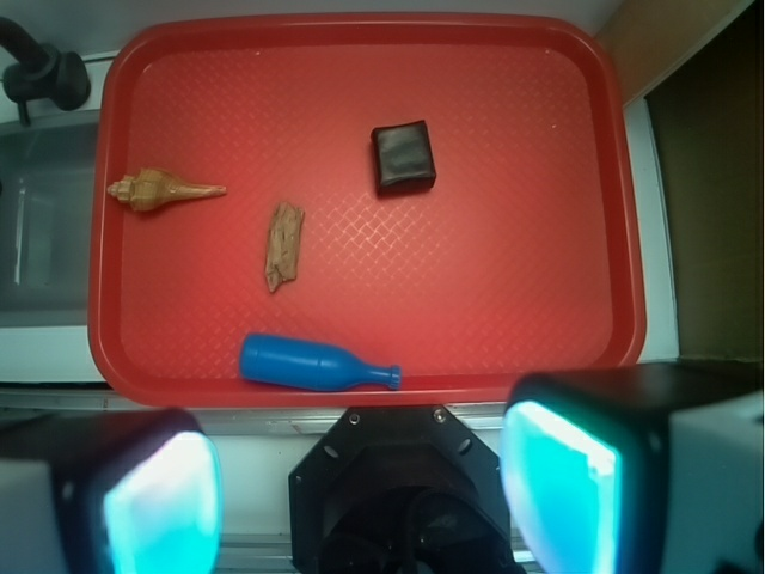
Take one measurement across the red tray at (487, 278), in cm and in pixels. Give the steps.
Physical span ≈ 40.3 cm
Edge pixels: (95, 214), (633, 205)
Apparent span = √((633 − 95)² + (214 − 205)²) = 538 px
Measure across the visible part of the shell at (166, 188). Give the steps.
Physical span ≈ 2.3 cm
Edge pixels: (162, 170), (169, 201)
Apparent span = √((169 − 162)² + (201 − 170)²) = 32 px
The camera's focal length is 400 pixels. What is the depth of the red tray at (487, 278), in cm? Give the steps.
Depth = focal length × physical span / apparent span = 400 × 40.3 / 538 = 30.0 cm
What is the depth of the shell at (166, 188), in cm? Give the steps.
Depth = focal length × physical span / apparent span = 400 × 2.3 / 32 = 28.7 cm
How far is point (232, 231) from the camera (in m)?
0.296
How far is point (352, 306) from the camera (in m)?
0.292
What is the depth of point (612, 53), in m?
0.304
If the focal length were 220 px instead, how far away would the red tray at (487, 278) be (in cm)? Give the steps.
Depth = focal length × physical span / apparent span = 220 × 40.3 / 538 = 16.5 cm
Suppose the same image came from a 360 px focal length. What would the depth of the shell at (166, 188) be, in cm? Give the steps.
Depth = focal length × physical span / apparent span = 360 × 2.3 / 32 = 25.9 cm
